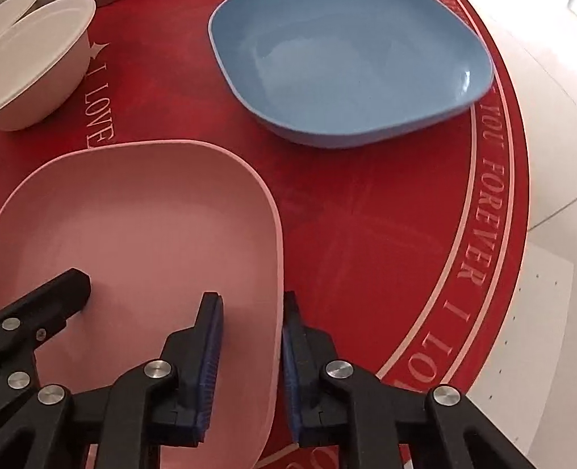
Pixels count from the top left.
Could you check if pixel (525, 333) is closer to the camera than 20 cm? Nope.
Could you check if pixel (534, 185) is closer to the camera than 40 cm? Nope.
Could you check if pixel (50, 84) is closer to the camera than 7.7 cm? Nope.
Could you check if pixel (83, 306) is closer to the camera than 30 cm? Yep.
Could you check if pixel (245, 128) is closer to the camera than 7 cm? Nope.
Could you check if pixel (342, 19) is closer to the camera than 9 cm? Nope.
